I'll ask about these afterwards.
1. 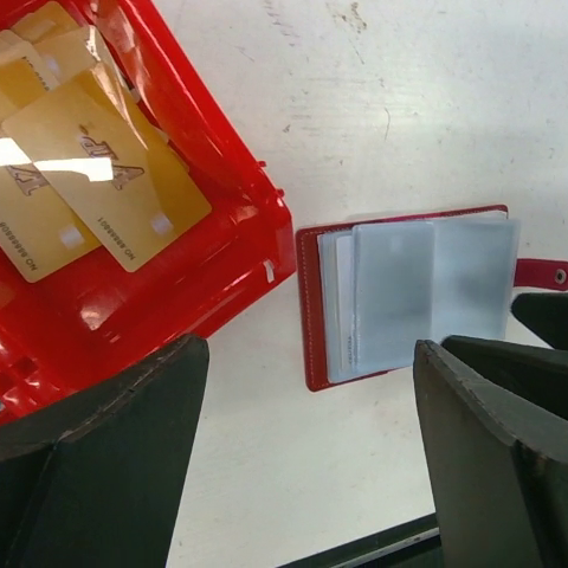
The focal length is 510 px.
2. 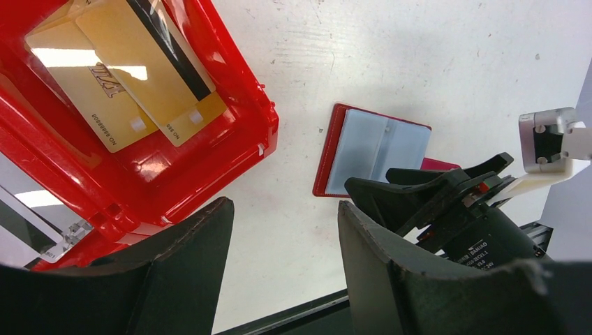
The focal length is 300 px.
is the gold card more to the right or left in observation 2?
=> left
